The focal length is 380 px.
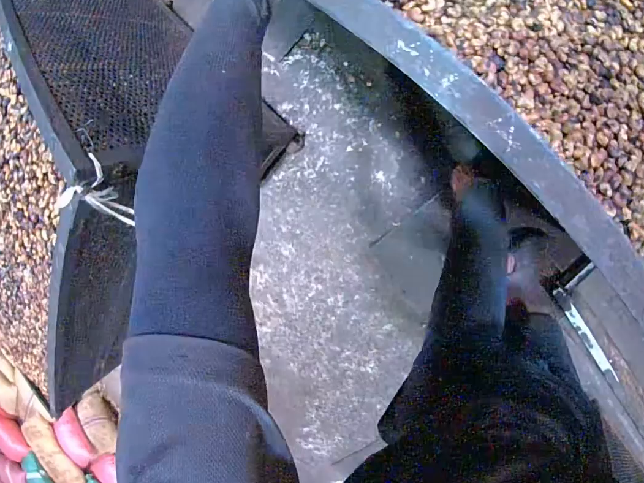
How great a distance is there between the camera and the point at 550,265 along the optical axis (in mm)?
1116

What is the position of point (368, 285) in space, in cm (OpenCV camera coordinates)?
(18.3, 17.4, 145.6)

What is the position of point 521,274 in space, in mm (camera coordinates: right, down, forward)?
(663, 109, 1124)

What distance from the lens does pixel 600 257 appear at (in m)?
0.268

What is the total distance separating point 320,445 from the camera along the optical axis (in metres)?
1.856

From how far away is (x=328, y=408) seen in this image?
69.00 inches

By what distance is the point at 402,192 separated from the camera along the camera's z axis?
1.287 metres

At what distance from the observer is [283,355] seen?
1.760 metres

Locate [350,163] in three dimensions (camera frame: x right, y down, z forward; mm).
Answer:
(100, -281, 1333)

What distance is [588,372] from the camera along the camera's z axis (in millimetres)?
1083

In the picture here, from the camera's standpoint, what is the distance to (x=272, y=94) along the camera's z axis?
53.46 inches

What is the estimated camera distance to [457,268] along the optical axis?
634 mm
